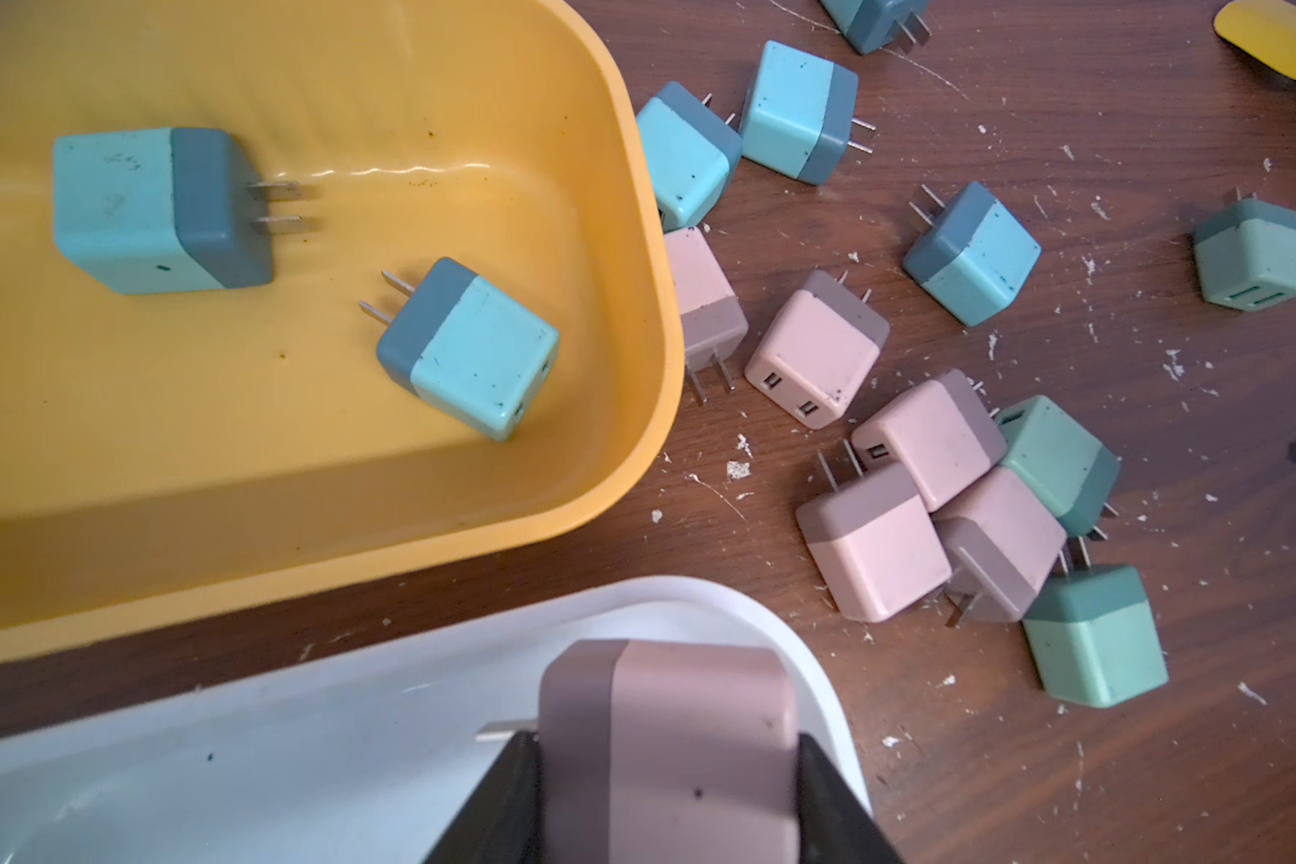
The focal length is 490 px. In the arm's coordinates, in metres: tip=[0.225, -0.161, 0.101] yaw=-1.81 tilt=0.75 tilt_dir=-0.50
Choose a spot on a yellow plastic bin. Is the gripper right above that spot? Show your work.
Yellow plastic bin: at (197, 462)
Spot straight below the gripper: (656, 742)
Gap right in the picture ≈ -0.133 m
Gap up in the picture ≈ 0.065 m
Picture right, in the arm's axes = (cos(yaw), sin(yaw)) = (cos(-1.81), sin(-1.81)) = (-0.237, -0.972)
Picture up, in the arm's axes = (-sin(yaw), cos(yaw)) = (0.972, -0.237)
Move = gap right * picture right + gap up * picture up = -0.133 * (-0.237, -0.972) + 0.065 * (0.972, -0.237) = (0.095, 0.114) m
New position = tip + move = (0.225, -0.161) + (0.095, 0.114) = (0.320, -0.047) m
Length of the move = sqrt(0.095^2 + 0.114^2) = 0.148 m
Lined up (within 0.02 m)? 0.148 >= 0.02, so no
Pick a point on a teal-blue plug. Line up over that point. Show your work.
Teal-blue plug: at (467, 348)
Spot straight below the gripper: (656, 742)
Gap right in the picture ≈ -0.049 m
Gap up in the picture ≈ 0.097 m
Picture right, in the arm's axes = (cos(yaw), sin(yaw)) = (cos(-1.81), sin(-1.81)) = (-0.237, -0.972)
Picture up, in the arm's axes = (-sin(yaw), cos(yaw)) = (0.972, -0.237)
Move = gap right * picture right + gap up * picture up = -0.049 * (-0.237, -0.972) + 0.097 * (0.972, -0.237) = (0.106, 0.025) m
New position = tip + move = (0.225, -0.161) + (0.106, 0.025) = (0.331, -0.136) m
Length of the move = sqrt(0.106^2 + 0.025^2) = 0.109 m
Already lined up (within 0.02 m)? 0.109 >= 0.02, so no
